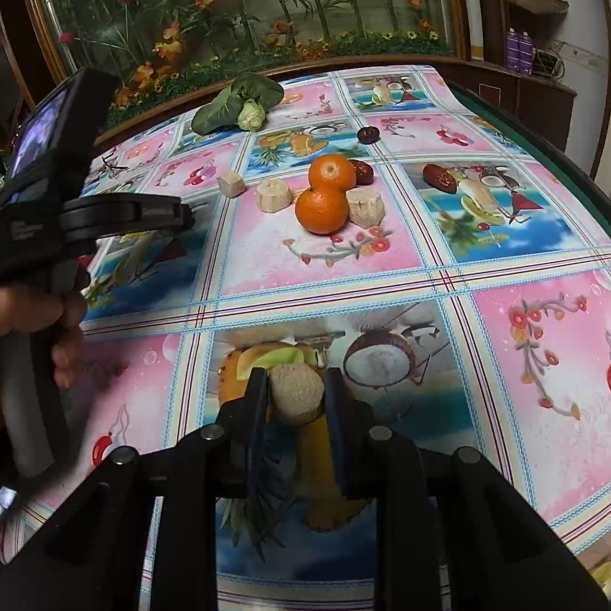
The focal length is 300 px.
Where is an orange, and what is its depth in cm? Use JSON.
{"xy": [319, 208], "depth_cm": 16.6}
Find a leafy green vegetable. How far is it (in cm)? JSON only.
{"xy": [226, 106], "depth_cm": 33.4}
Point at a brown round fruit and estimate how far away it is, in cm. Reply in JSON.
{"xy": [364, 174], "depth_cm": 20.0}
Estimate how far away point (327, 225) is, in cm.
17.2
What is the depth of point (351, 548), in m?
0.078
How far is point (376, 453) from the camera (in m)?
0.067
